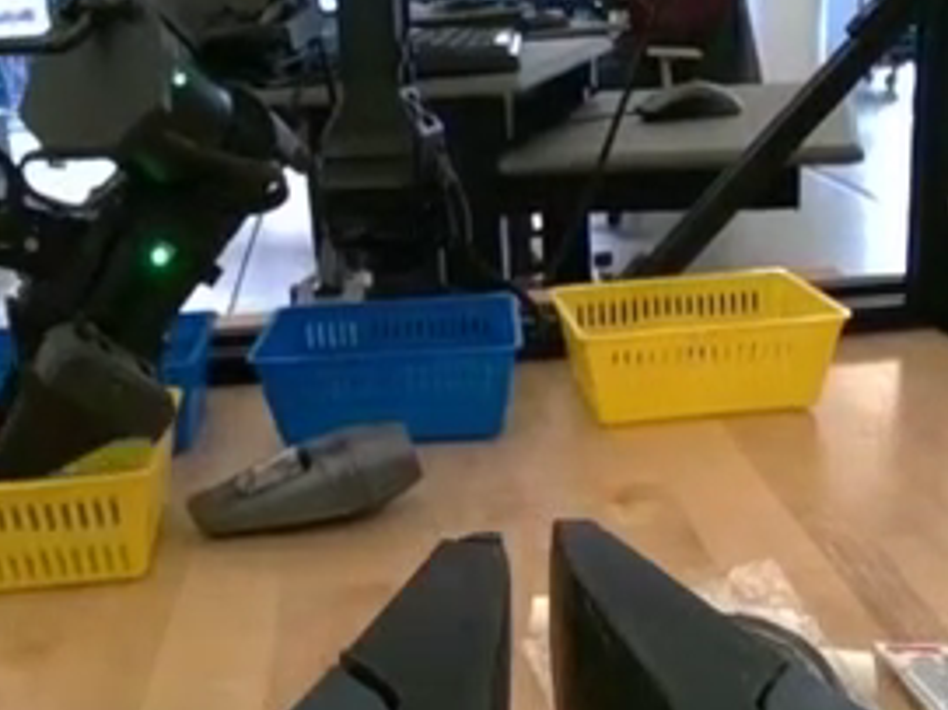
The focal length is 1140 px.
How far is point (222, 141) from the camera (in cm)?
47.4
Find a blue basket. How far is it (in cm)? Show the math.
Location: (358, 361)
Edges: (257, 371), (512, 366)
Span in the image = √((512 - 257)² + (371 - 366)²) = 255 px
Physical span ≈ 13.9 cm
Depth = focal length · physical span / span in the image = 1140 · 13.9 / 255 = 62.1 cm
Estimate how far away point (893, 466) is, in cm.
56.2
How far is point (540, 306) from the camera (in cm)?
76.1
